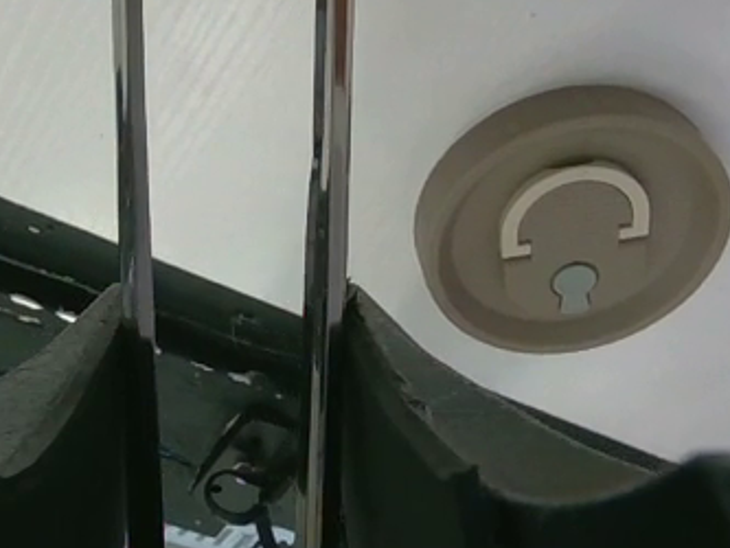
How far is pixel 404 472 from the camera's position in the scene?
0.260 ft

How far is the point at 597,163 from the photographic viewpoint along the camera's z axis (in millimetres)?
317

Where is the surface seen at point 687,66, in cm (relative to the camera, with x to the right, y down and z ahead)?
(11.3, -7.4, 31.4)

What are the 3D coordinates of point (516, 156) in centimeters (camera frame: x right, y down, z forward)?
(5.3, -4.2, 31.2)

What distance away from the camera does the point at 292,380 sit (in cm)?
40.0

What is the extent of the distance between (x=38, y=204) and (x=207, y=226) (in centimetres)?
6.6

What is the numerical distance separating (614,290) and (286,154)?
14.2 centimetres

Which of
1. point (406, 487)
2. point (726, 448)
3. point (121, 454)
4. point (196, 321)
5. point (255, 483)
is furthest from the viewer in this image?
point (726, 448)

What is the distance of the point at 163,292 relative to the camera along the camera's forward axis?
360 millimetres

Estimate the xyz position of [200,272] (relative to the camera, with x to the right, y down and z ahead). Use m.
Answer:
(-0.068, 0.000, 0.348)

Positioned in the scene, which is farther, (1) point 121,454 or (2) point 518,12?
(2) point 518,12

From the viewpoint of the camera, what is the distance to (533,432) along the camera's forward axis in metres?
0.09

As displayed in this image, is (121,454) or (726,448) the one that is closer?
(121,454)

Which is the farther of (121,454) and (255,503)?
(255,503)

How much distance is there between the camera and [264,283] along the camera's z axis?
1.167 feet

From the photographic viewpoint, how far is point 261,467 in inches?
16.69

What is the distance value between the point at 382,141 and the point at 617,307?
0.398 ft

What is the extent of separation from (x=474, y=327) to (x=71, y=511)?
0.957 feet

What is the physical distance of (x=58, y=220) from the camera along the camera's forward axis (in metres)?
0.32

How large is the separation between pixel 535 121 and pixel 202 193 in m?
0.12

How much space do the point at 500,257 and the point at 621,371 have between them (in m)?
0.11

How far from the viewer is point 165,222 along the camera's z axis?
32.9 cm

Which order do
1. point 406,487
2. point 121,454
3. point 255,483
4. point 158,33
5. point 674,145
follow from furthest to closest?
point 255,483 → point 674,145 → point 158,33 → point 121,454 → point 406,487
